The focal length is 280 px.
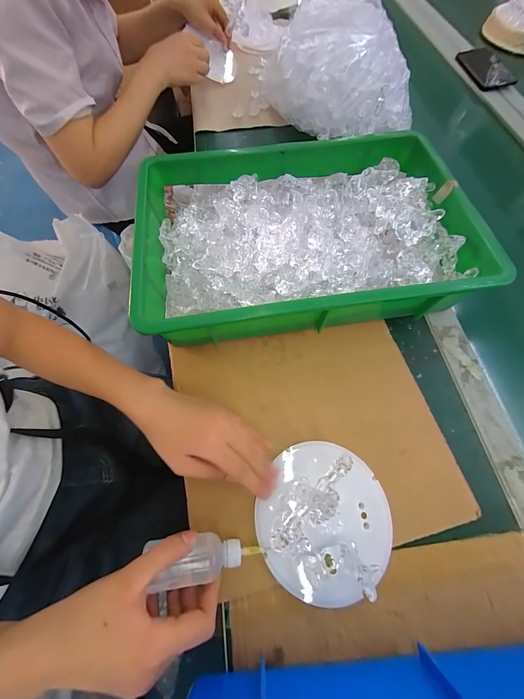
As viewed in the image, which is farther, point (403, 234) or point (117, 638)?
point (403, 234)

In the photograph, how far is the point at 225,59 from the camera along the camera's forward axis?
0.584 metres

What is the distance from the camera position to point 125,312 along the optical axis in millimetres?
826

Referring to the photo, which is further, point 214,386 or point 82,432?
point 82,432

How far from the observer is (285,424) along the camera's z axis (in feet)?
1.108

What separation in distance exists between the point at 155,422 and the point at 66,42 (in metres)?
0.561

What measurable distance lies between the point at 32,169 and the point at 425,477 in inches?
33.67

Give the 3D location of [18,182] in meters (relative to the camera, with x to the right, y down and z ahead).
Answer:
(-1.580, -1.101, 1.637)

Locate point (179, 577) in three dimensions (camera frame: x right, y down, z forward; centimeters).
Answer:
(-7.3, 19.1, 26.9)

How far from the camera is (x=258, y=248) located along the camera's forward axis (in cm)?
32.2

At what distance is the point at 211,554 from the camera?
27.6 cm

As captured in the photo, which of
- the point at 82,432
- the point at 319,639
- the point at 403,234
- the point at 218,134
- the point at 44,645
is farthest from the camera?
the point at 218,134

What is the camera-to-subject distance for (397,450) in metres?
0.331

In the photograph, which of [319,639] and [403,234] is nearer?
[319,639]

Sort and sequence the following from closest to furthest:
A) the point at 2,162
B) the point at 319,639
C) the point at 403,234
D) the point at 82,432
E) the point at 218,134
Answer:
the point at 319,639
the point at 403,234
the point at 82,432
the point at 218,134
the point at 2,162

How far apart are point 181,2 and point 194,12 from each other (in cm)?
3.3

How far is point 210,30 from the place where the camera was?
1.742ft

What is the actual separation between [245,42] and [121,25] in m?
0.305

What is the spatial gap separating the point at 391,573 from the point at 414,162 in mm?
504

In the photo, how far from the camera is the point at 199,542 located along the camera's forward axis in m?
0.280

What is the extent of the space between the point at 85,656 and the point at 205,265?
1.094 feet

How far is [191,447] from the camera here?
263 millimetres

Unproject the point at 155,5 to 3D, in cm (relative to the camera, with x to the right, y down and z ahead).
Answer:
(-23.9, -77.6, 52.1)
